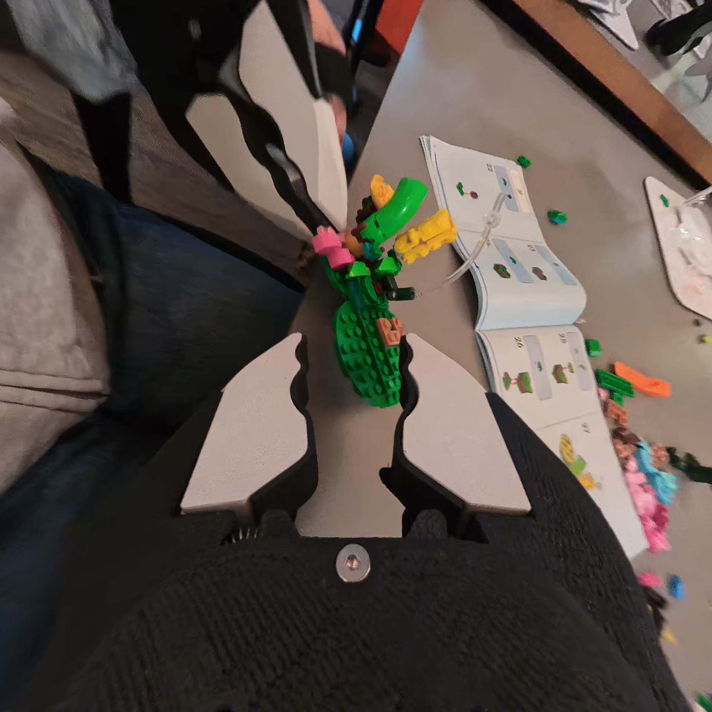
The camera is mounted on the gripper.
- nearest to cam (the white mat at (x=678, y=250)|the open instruction booklet at (x=531, y=293)): open instruction booklet
- more distant: the spot at pixel (x=53, y=585) or the round green studded plate at (x=366, y=358): spot at pixel (x=53, y=585)
- the spot at pixel (x=686, y=629) depth estimate (centimetres): 24.2
- est. distance the white mat at (x=678, y=250) to the open instruction booklet at (x=531, y=293) (centimetres): 36.6
- the spot at pixel (x=196, y=188) depth (centimetres): 93.3
